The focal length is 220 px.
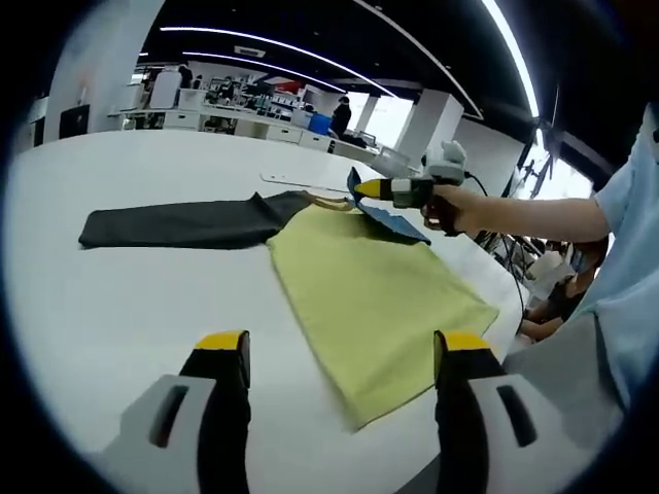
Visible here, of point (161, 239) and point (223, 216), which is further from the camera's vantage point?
point (223, 216)

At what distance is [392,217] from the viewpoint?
56.6cm

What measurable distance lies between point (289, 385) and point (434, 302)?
250mm

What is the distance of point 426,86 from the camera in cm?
378.3

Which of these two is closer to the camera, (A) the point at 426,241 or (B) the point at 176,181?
(B) the point at 176,181

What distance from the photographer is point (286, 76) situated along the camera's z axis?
5.252 meters

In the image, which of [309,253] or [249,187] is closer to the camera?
[309,253]

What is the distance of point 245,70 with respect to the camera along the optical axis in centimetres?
452.6

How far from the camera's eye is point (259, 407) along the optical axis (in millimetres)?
118

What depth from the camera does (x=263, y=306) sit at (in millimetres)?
202

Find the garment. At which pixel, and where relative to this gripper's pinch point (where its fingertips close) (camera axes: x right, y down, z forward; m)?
[381, 298], offset (0.057, 0.025, 0.150)

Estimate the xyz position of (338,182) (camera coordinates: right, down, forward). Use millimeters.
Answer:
(-5, -191, 689)

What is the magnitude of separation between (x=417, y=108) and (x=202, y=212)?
199.22 inches

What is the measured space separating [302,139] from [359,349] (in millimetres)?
2515

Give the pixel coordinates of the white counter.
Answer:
(124,318)

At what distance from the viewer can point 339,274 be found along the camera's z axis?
0.945 ft

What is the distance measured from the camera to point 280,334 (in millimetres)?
182

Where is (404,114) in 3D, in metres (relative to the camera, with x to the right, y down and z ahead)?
(1.715, -3.371, 4.901)

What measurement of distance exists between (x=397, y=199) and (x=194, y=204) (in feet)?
1.105
